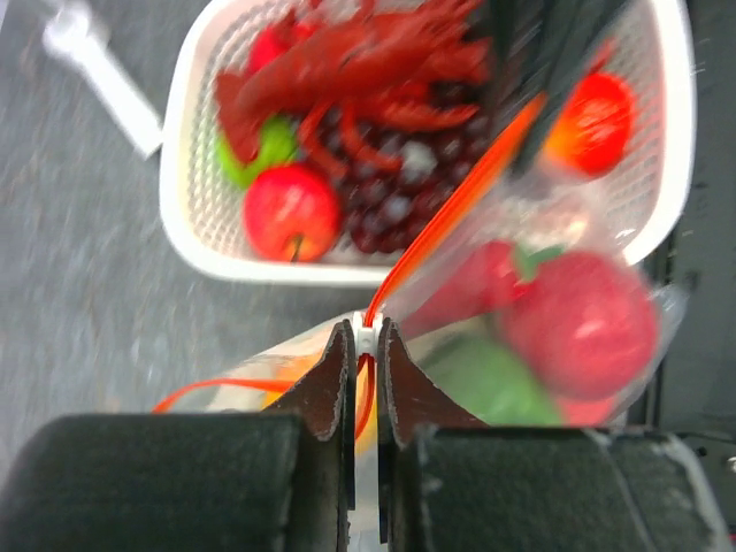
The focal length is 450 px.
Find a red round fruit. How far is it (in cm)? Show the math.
Position in the image: (290, 204)
Opposite edges: (243, 213), (339, 213)
Size in the image = 339 - 243 = 96 px
Real size: about 7.3 cm
Depth = focal length * real size / size in the image = 450 * 7.3 / 96 = 34.2 cm
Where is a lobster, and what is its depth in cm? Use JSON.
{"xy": [372, 63], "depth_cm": 29.0}
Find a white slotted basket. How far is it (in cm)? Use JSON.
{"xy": [645, 192], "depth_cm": 28.5}
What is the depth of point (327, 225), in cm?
34.0
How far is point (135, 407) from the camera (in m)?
0.415
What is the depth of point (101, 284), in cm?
44.3
